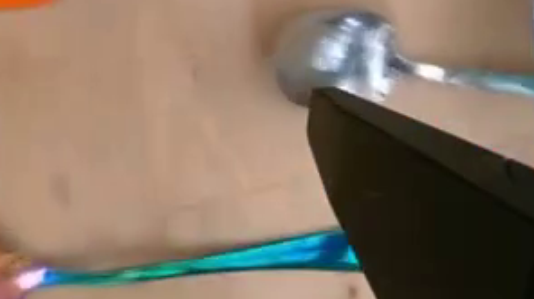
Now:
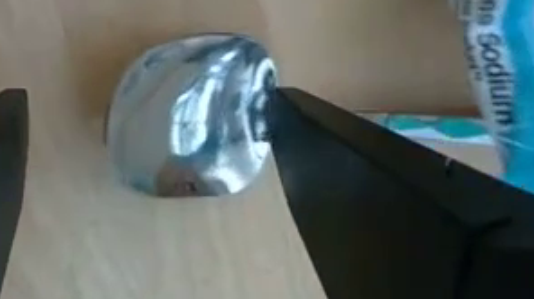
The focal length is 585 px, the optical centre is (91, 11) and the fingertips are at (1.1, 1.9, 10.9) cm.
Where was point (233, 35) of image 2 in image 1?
[360, 8]
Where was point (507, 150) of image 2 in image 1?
out of view
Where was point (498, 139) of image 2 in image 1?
out of view
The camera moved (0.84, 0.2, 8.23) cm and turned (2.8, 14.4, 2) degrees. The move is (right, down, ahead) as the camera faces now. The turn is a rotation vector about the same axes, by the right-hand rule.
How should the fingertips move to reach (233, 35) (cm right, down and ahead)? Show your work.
Match in image 1: (360, 8)
Lens distortion: small, but the parallax is too slight for a reliable depth
Depth ≈ 12.5 cm
Right of the camera = (x − centre x) × depth / focal length = (233 − 91) × 12.5 / 585 = 3.0 cm
Down from the camera = (y − centre y) × depth / focal length = (35 − 11) × 12.5 / 585 = 0.5 cm
Offset = (right, down, depth) − fingertips = (3.0, 0.5, 12.5) − (1.1, 1.9, 10.9) = (1.9, -1.4, 1.6) cm
Between the fingers? no
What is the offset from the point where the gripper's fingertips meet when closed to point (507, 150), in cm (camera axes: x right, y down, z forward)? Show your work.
Match in image 1: out of view, so can't triangulate
Depth ≈ 11.4 cm
Right of the camera = (x − centre x) × depth / focal length = (507 − 91) × 11.4 / 585 = 8.1 cm
Down from the camera = (y − centre y) × depth / focal length = (150 − 11) × 11.4 / 585 = 2.7 cm
Offset = (right, down, depth) − fingertips = (8.1, 2.7, 11.4) − (1.1, 1.9, 10.9) = (7.0, 0.8, 0.5) cm
Between the fingers? no
